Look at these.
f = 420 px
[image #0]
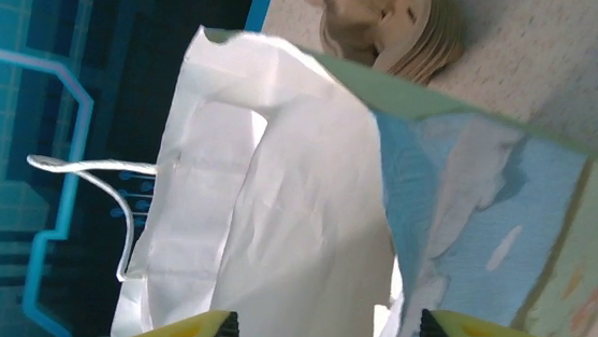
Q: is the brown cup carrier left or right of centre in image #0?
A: Right
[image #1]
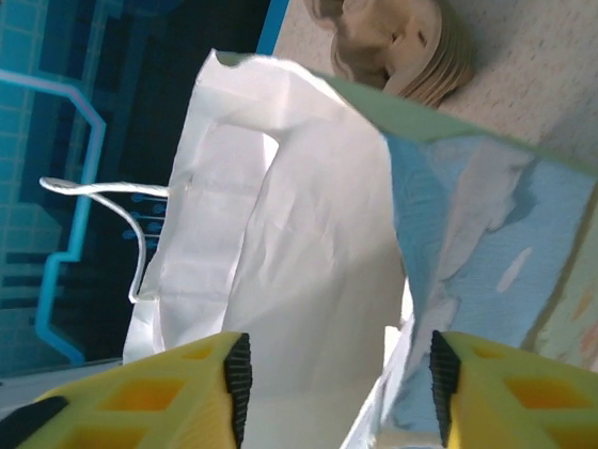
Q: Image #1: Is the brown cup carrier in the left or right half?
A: Right
